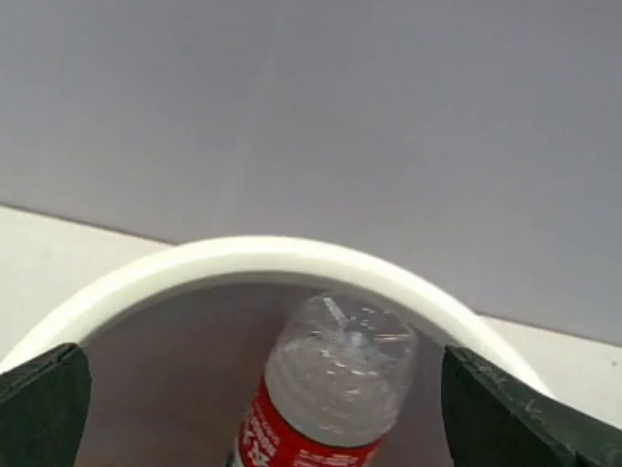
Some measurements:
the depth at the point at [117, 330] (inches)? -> 9.9 in.
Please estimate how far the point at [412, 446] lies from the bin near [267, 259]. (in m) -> 0.130 m.
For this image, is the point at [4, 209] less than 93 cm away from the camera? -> Yes.
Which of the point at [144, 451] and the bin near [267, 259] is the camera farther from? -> The point at [144, 451].
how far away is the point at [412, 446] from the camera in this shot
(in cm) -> 31.9 cm.
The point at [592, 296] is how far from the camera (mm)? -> 616 mm.
